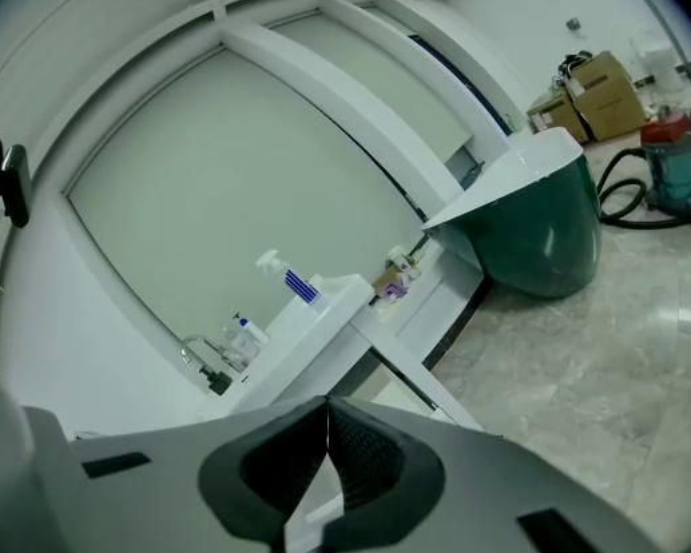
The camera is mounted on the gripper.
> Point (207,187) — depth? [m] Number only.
1.016
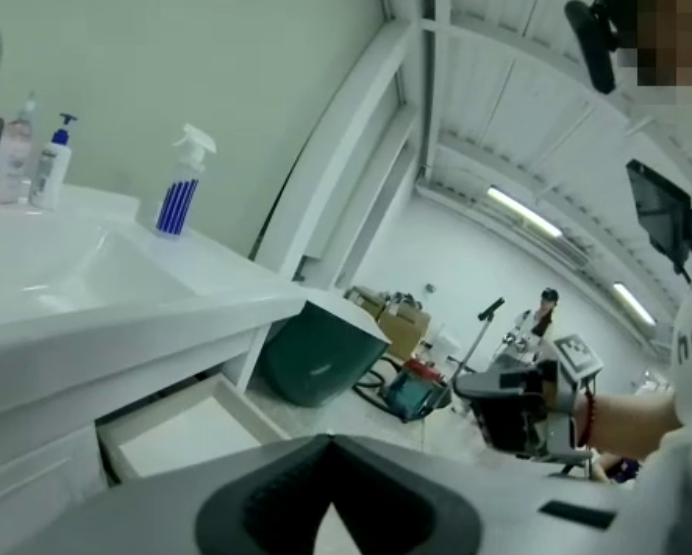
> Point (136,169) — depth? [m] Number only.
0.632
